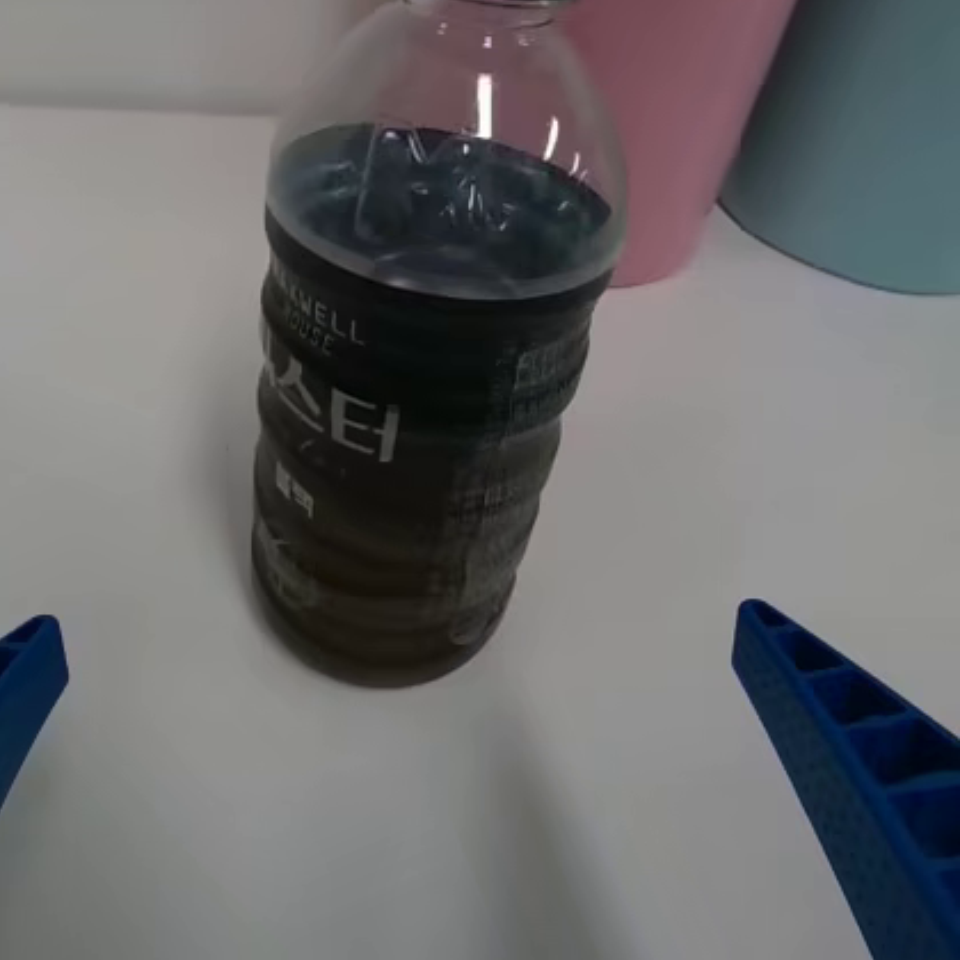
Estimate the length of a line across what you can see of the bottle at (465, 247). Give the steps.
Physical size ≈ 6.4 cm
Edges: (269, 238), (616, 255)
Apparent size = √((616 - 269)² + (255 - 238)²) = 347 px
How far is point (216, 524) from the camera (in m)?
0.256
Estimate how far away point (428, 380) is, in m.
0.160
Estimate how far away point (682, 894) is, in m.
0.185
